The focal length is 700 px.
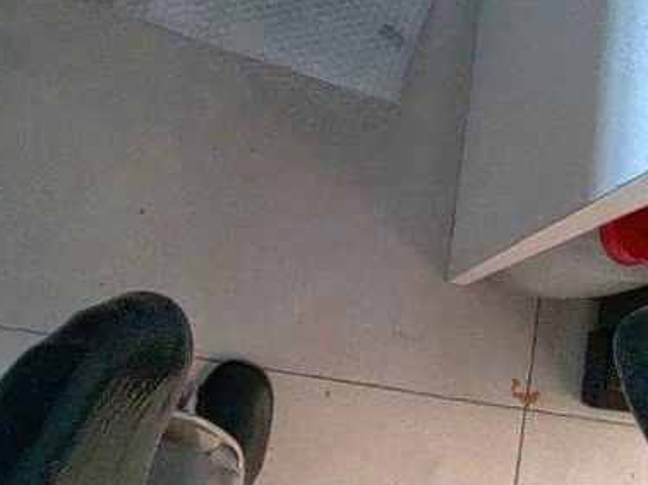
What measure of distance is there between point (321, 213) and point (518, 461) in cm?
30.6

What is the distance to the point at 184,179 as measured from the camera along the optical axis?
2.181ft

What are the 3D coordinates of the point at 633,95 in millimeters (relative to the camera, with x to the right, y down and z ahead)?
(125, -59, 275)

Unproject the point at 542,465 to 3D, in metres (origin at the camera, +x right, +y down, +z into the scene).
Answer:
(0.212, 0.216, 0.652)

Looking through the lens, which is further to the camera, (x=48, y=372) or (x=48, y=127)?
(x=48, y=127)

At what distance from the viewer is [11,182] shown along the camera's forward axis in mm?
662

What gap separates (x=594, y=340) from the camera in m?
0.65

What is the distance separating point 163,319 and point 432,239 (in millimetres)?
583

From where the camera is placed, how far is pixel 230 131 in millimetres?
669

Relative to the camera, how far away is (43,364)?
7.5 cm

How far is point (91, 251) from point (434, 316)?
0.33 m

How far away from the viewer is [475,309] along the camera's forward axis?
0.66 meters

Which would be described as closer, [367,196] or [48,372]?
[48,372]

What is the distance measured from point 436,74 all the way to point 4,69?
41.8 cm

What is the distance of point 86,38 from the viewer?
0.68 metres

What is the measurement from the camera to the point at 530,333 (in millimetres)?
663

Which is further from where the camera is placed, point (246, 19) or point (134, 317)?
point (246, 19)

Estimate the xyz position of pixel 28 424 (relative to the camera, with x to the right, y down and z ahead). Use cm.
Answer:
(-2.8, 1.7, 6.5)

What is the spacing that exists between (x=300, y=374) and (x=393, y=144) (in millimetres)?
239

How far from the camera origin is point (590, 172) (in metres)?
0.32

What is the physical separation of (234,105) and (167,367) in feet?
1.97
